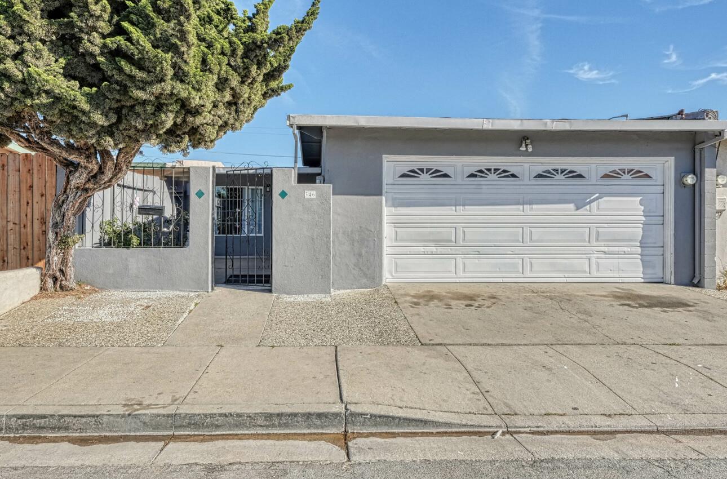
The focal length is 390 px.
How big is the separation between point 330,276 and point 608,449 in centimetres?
490

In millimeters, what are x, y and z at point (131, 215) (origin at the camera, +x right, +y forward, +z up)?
(-4389, 7418, 453)

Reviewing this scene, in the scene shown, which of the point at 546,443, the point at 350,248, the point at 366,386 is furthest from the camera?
the point at 350,248

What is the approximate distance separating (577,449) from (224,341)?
3.86m

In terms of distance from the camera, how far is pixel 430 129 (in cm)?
781

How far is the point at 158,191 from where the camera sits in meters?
11.7

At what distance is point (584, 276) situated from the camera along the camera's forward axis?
8.30m

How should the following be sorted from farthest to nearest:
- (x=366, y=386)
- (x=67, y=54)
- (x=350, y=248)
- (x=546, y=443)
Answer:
(x=350, y=248), (x=67, y=54), (x=366, y=386), (x=546, y=443)

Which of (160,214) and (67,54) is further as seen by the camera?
(160,214)

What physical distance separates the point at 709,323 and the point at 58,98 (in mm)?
9391

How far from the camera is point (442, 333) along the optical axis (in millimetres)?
5230

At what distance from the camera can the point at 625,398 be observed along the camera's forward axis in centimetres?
355

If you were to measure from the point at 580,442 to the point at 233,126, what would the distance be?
6111 millimetres

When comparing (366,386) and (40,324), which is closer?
(366,386)

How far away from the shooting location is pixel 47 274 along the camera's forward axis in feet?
21.3

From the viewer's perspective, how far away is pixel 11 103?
4.86 m

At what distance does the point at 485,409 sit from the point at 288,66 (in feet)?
18.3

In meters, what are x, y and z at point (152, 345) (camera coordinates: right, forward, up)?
(-2.53, 4.70, -1.27)

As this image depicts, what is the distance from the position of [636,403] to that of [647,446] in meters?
0.58

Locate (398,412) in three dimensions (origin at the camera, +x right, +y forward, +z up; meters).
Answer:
(0.29, 3.24, -1.43)

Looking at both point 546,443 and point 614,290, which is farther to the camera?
point 614,290

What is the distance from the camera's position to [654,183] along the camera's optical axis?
27.2 feet

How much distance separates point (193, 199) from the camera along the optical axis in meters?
6.95
